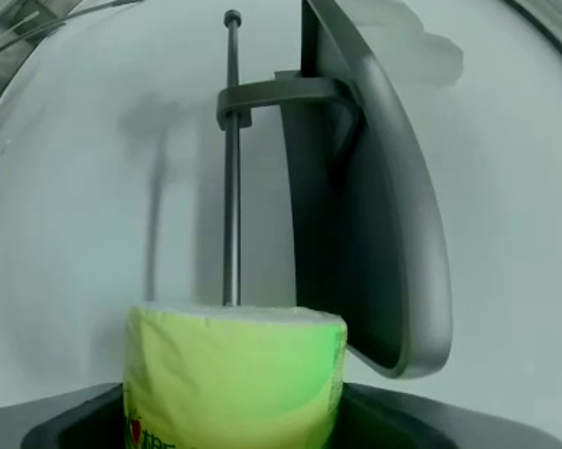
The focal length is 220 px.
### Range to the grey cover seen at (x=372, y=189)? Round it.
Estimated at 11 cm.

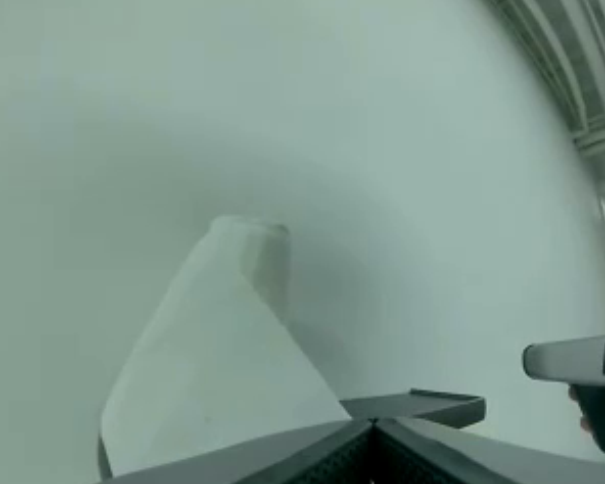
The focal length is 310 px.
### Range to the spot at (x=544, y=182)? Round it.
Estimated at 87 cm.

